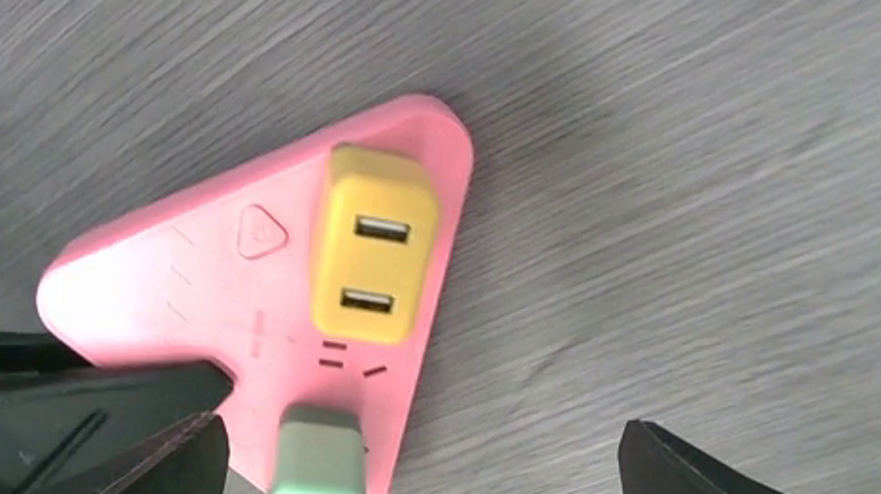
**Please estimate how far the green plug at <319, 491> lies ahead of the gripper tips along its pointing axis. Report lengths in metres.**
approx. 0.015 m

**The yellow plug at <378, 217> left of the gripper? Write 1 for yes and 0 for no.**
1

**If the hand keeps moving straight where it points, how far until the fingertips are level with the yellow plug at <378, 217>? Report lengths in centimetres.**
approx. 5.7 cm

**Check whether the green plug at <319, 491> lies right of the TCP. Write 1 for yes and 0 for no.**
0

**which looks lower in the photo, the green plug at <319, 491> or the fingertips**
the green plug at <319, 491>

